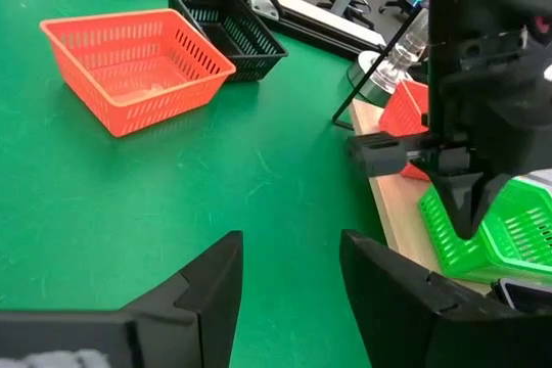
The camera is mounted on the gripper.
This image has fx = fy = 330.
Q: depth from camera for the orange basket at (x=145, y=71)
Give it in mm. Reply in plain English.
A: I'd say 381mm.
Q: depth from camera for the green basket at (x=526, y=244)
Give it in mm. Reply in plain English.
A: I'd say 356mm.
Q: The orange basket at (x=145, y=71) — how much sideways and how much up or down to line up? Give it in mm. Reply in plain English.
A: 141mm left and 47mm up in the gripper frame.
Q: Where's the green basket at (x=526, y=244) relative to the claw, left or right? Reply in plain English.
A: Right, judging by the image.
